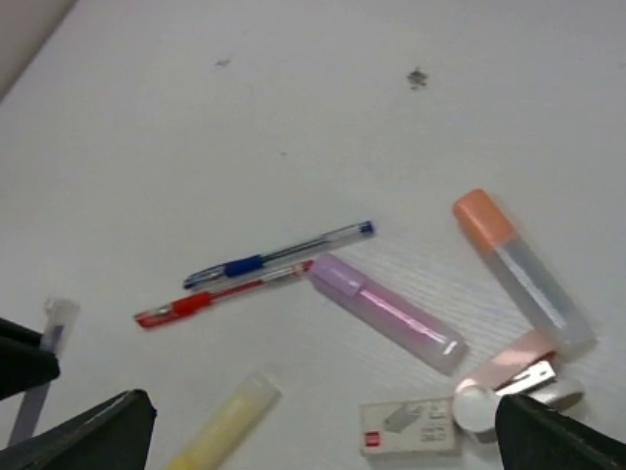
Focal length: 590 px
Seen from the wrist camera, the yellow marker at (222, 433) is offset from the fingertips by 6 centimeters left.
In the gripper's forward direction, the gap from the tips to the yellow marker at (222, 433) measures 11 centimeters.
